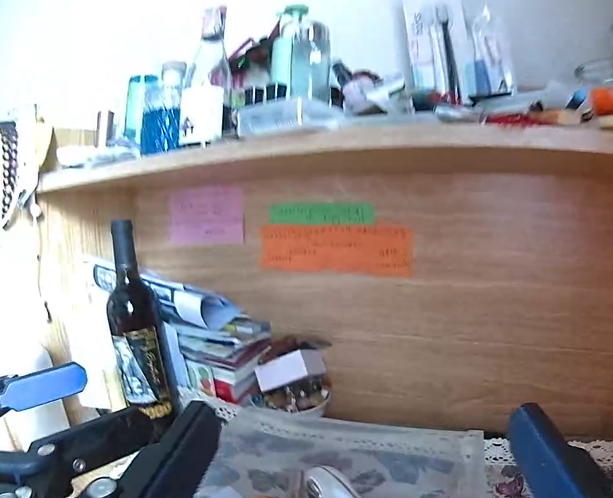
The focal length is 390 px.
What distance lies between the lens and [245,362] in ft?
1.576

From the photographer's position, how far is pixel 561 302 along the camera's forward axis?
393mm

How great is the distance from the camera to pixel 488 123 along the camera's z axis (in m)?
0.231

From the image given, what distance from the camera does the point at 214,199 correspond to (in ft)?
1.875

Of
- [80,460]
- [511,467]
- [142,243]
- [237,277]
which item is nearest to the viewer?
[80,460]

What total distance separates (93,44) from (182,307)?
66.2 cm

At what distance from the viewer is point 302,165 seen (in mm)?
376

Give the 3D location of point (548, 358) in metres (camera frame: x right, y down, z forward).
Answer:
(0.301, 0.131, 0.405)

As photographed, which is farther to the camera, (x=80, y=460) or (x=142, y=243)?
(x=142, y=243)

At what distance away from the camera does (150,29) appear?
611 millimetres

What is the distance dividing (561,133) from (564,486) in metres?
0.220

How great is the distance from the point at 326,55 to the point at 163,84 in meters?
0.179

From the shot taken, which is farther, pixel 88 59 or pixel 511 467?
pixel 88 59

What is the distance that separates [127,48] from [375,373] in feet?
2.426

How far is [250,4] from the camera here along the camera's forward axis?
535mm

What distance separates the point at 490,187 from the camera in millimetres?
418

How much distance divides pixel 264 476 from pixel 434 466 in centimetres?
19.2

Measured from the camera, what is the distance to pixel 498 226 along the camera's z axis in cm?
42.0

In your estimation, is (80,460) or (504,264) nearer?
(80,460)

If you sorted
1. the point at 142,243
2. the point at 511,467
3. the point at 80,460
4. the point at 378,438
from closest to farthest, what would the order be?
1. the point at 80,460
2. the point at 511,467
3. the point at 378,438
4. the point at 142,243

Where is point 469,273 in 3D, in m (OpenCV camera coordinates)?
(0.195, 0.027, 0.440)

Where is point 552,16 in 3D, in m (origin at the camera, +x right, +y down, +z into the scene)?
(0.298, -0.320, 0.366)

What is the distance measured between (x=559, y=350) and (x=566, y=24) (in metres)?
0.430
